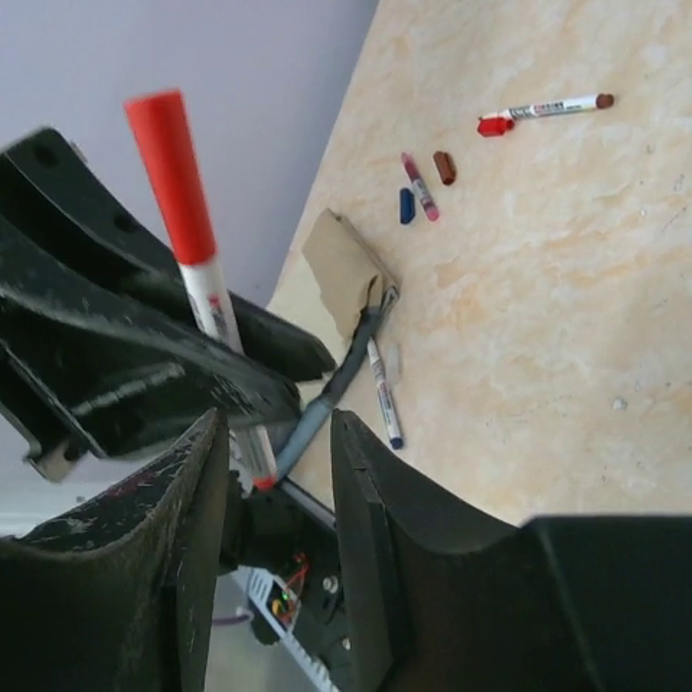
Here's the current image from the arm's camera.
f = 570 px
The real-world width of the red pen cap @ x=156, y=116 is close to 1.1 centimetres.
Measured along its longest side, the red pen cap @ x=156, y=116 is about 4.1 centimetres.
